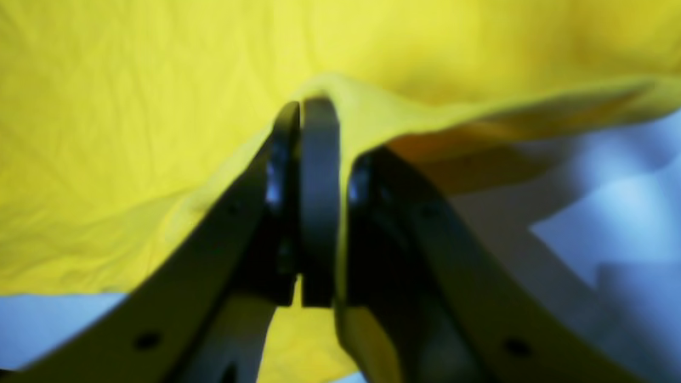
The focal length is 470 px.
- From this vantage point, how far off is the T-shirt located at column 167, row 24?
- 0.242 m.
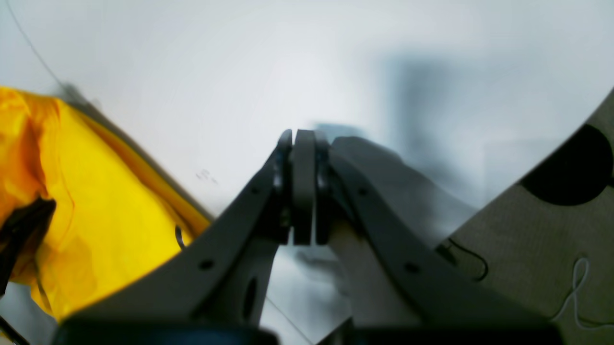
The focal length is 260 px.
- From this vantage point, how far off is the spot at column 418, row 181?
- 0.129 m.
